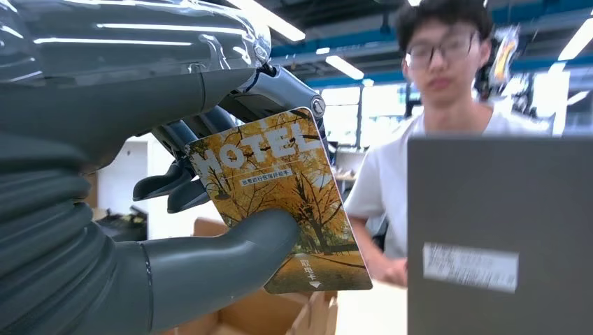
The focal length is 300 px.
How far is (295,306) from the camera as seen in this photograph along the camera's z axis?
0.24 meters

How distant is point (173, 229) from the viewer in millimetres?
564

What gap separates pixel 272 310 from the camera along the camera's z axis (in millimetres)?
249

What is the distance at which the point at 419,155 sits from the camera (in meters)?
0.22

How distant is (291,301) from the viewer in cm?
23.9

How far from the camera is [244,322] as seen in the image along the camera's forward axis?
0.876 feet
